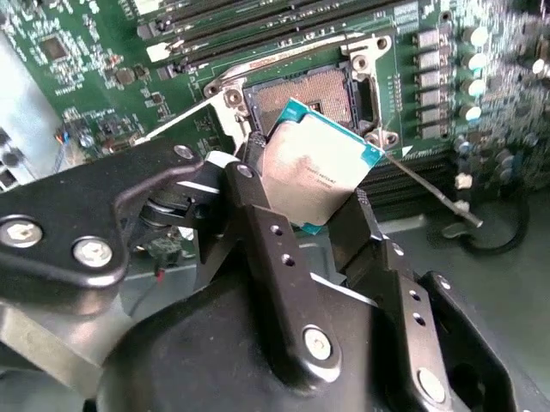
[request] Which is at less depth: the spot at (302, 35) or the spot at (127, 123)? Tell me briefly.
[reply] It looks like the spot at (302, 35) is nearer.
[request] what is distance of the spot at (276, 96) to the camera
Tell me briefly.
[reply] Depth: 19.0 cm.
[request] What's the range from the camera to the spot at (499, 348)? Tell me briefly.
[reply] Roughly 9.5 cm.
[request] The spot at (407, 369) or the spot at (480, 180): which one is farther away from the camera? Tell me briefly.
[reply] It would be the spot at (480, 180).
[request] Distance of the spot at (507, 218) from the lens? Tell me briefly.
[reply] About 21.7 cm from the camera.
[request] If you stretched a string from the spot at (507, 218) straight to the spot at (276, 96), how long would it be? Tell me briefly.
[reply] It comes to 16.7 cm.
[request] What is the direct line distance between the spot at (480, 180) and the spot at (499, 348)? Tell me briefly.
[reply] roughly 15.6 cm
